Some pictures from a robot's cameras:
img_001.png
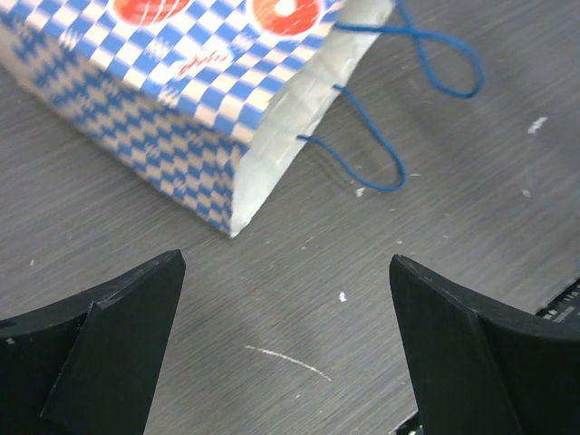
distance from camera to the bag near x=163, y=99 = 19.9cm
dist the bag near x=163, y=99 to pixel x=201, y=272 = 16.7cm
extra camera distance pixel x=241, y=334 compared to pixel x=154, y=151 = 5.1cm
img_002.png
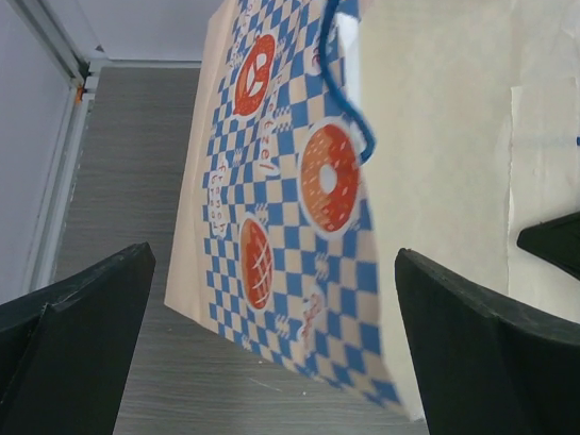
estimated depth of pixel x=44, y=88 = 54.9cm
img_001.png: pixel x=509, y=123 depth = 40.4cm
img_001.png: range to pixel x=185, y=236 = 32.7cm
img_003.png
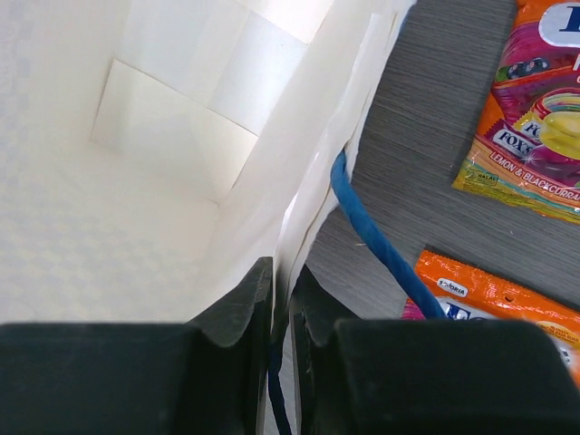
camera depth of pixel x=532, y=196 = 25.3cm
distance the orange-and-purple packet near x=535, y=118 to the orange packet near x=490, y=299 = 13.7cm
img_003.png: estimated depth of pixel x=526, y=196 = 25.5cm
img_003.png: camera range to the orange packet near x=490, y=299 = 27.4cm
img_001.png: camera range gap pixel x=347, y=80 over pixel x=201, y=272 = 7.4cm
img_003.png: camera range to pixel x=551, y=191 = 24.5cm
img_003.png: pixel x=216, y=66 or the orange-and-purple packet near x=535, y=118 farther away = pixel x=216, y=66
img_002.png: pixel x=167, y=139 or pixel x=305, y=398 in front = pixel x=305, y=398
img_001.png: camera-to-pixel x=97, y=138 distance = 28.5cm
